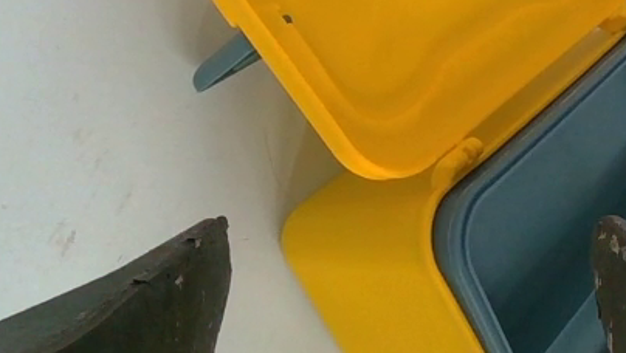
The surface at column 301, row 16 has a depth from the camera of two hundred sixty-nine millimetres.
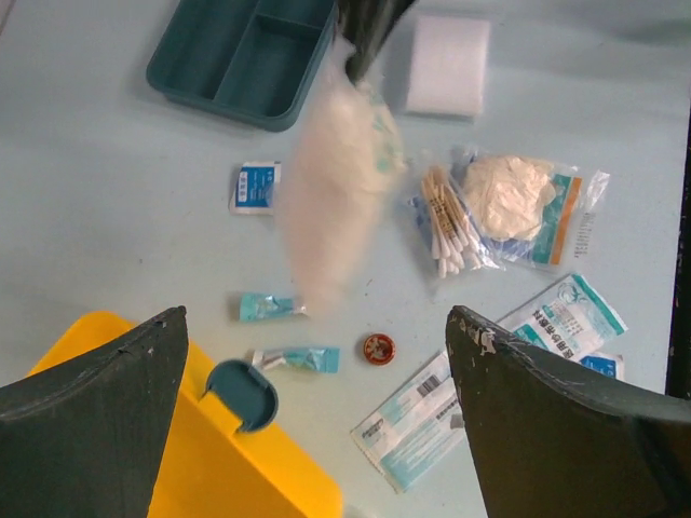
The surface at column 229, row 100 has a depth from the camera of four hundred forty-seven millimetres.
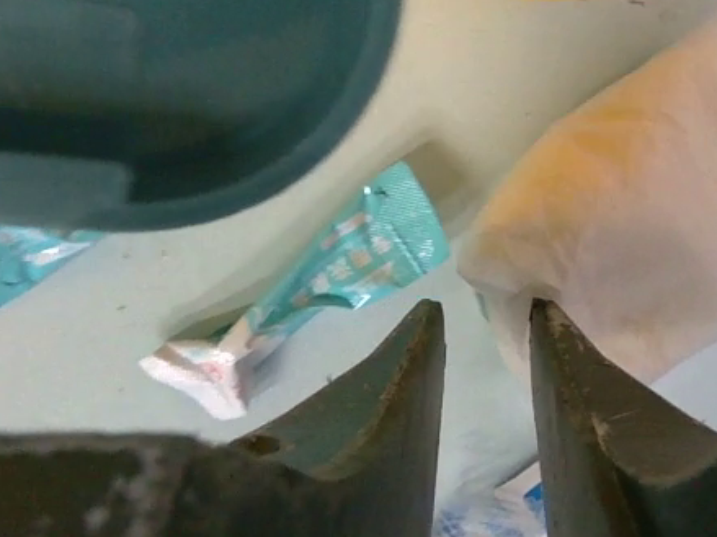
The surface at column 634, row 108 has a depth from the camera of one hundred sixty-two millimetres.
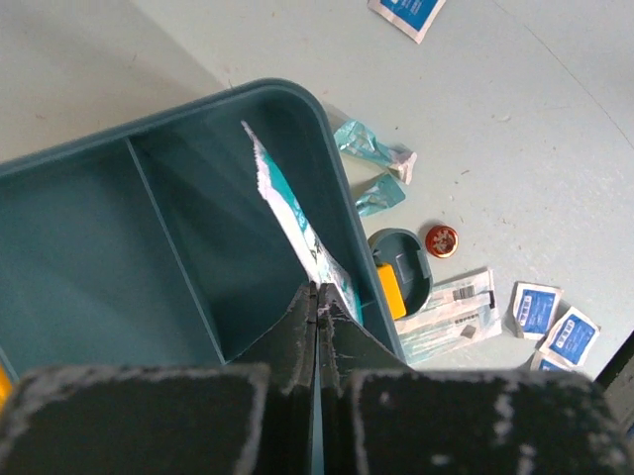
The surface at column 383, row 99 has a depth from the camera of three hundred thirteen millimetres.
